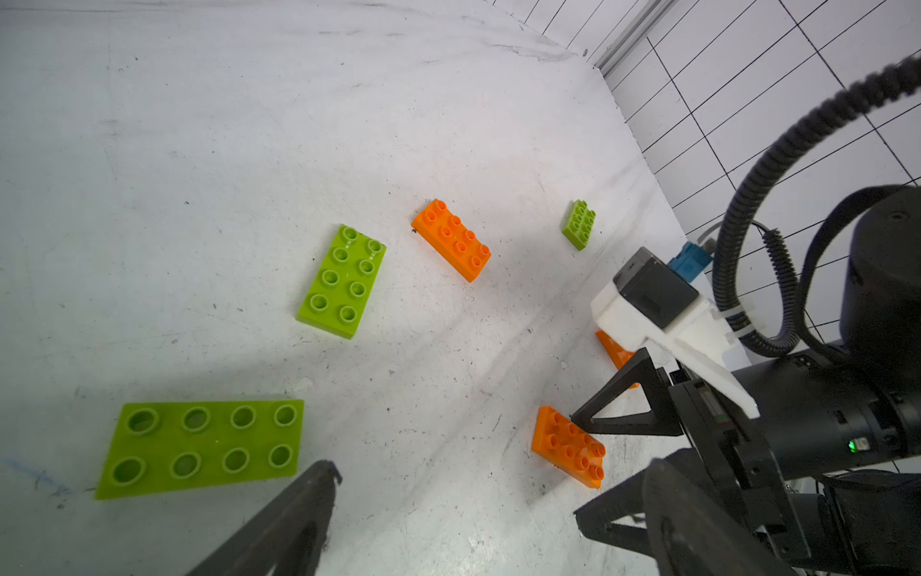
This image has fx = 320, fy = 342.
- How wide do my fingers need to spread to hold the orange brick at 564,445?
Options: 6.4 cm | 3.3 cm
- 3.3 cm
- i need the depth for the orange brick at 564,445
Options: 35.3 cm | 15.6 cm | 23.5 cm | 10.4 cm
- 23.5 cm
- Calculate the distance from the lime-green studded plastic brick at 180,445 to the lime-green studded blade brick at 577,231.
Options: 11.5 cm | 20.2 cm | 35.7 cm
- 35.7 cm
